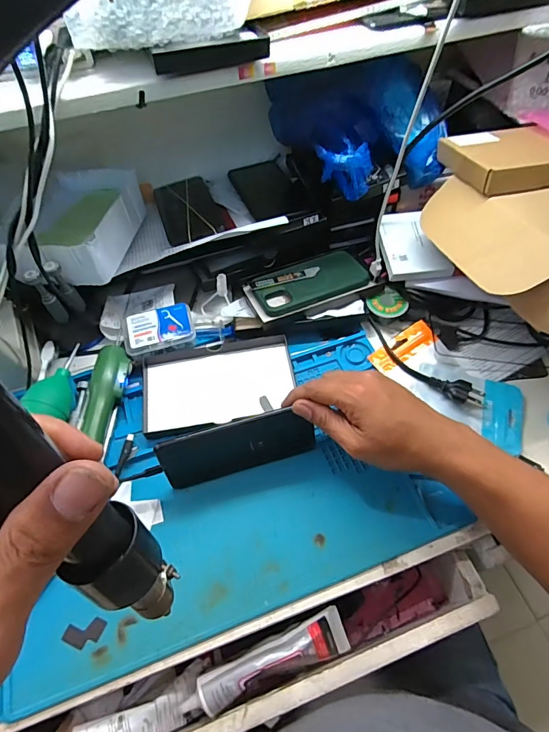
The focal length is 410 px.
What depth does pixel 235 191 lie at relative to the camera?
61.8 cm

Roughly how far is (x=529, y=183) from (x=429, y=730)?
0.499m

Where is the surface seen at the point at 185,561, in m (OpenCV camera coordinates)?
(-0.086, 0.189, 0.400)

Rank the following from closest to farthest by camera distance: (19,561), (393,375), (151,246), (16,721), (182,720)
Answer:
(19,561) → (16,721) → (182,720) → (393,375) → (151,246)

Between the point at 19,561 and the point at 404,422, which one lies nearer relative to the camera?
the point at 19,561

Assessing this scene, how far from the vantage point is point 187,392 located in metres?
0.774

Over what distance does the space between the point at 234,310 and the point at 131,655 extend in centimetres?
37.9

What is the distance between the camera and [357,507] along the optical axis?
0.421 meters

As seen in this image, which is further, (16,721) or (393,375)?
(393,375)

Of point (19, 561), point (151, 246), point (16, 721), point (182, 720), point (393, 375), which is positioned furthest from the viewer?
point (151, 246)

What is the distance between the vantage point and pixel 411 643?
0.376 m

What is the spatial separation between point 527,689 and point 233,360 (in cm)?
101.7

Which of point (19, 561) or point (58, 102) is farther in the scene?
point (58, 102)

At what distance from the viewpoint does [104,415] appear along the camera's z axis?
1.492ft

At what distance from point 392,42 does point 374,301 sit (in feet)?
0.889

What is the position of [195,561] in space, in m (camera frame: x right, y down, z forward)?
(-0.076, 0.190, 0.400)

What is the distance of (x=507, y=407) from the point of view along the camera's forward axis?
18.44 inches

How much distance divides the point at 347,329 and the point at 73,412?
0.350 meters

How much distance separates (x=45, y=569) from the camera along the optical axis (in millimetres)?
142

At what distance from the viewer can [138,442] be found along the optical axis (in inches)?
18.03

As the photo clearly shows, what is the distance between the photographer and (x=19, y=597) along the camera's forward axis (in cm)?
13.7

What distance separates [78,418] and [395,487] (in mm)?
354

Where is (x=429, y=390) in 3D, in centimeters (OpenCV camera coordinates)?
(18.2, 2.9, 48.4)
